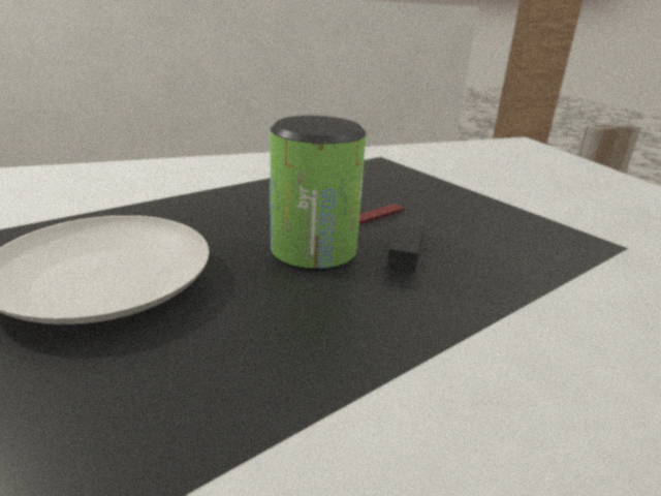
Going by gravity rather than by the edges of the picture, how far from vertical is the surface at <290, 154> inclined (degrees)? Approximately 0°
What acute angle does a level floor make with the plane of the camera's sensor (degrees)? Approximately 63°
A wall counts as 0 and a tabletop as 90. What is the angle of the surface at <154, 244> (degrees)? Approximately 64°
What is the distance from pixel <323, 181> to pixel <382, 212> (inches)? Approximately 6.2 inches
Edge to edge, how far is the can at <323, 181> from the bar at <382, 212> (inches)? Approximately 1.6 inches
